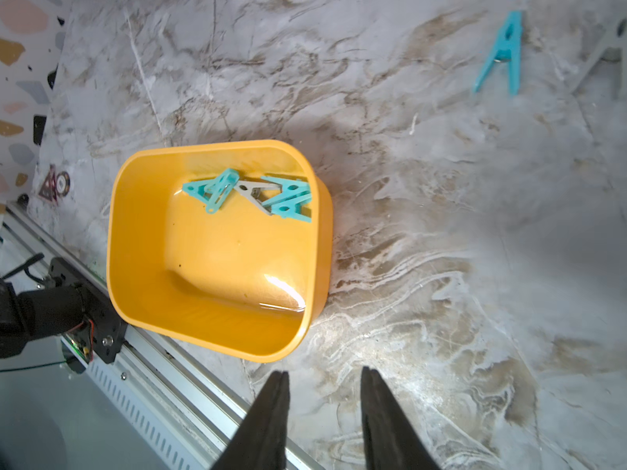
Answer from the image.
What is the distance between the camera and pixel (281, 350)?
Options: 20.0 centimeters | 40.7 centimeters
20.0 centimeters
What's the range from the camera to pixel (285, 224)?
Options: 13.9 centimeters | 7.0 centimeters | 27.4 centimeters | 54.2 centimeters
27.4 centimeters
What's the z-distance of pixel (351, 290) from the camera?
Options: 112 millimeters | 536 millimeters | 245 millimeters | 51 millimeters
245 millimeters
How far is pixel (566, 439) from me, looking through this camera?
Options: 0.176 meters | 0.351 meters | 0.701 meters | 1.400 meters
0.176 meters
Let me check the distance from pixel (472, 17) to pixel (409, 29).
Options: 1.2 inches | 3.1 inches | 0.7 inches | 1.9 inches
1.9 inches
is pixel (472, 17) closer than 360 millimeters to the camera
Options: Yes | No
Yes
